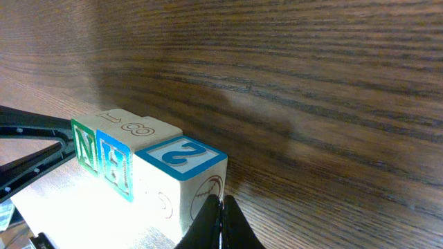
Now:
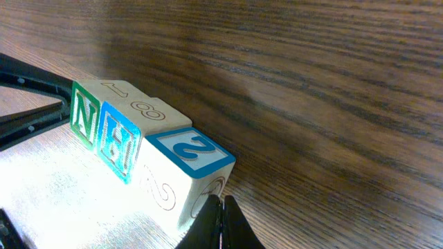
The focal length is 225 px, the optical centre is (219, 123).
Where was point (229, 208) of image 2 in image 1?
on the gripper
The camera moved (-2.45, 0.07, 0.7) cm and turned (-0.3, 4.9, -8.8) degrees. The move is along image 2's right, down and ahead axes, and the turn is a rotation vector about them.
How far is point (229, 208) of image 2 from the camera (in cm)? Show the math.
Same point in image 1: it moves with the camera, so can't triangulate
Depth by eye ≈ 7.8 cm
